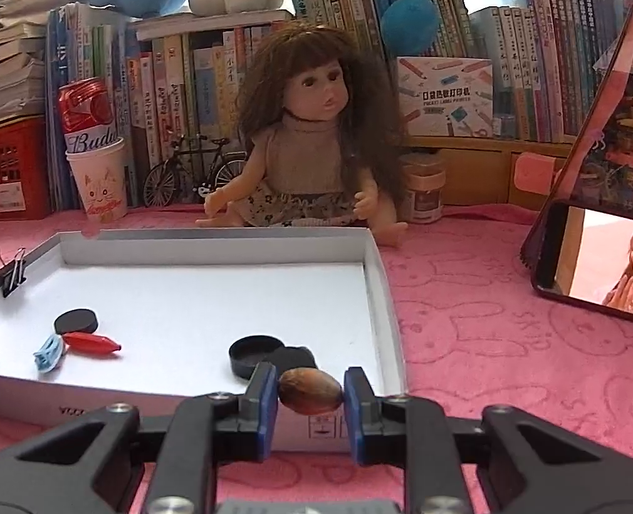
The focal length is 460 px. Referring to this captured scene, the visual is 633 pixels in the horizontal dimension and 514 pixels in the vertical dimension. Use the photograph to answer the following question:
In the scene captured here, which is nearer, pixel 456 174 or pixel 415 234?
pixel 415 234

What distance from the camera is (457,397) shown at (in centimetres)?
24.5

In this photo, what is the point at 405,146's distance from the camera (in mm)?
523

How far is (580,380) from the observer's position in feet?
0.811

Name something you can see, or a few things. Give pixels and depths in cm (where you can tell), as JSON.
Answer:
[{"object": "black open cap", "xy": [256, 354]}, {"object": "light blue clip", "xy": [49, 354], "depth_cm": 25.5}, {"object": "black disc", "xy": [77, 322], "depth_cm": 30.0}, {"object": "doll", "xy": [309, 141], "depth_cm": 47.9}, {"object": "phone", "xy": [628, 272], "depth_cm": 30.9}, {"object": "black binder clip", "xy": [12, 272], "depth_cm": 32.8}]

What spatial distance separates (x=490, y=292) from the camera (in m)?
0.360

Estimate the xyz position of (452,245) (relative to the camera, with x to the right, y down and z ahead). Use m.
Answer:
(0.136, -0.012, 0.457)

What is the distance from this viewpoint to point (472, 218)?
53.7 centimetres

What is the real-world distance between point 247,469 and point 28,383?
0.389ft

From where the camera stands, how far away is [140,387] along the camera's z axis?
251 mm

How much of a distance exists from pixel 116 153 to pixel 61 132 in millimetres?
130

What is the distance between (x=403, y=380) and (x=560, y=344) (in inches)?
5.75

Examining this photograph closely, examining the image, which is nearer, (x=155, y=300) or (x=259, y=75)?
(x=155, y=300)

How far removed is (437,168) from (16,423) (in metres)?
0.463

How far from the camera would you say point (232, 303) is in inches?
13.62

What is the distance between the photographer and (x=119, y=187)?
557mm

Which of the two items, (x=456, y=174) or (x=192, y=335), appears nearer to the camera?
(x=192, y=335)

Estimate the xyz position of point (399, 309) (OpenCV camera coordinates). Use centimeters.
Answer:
(6.1, 3.8, 33.9)
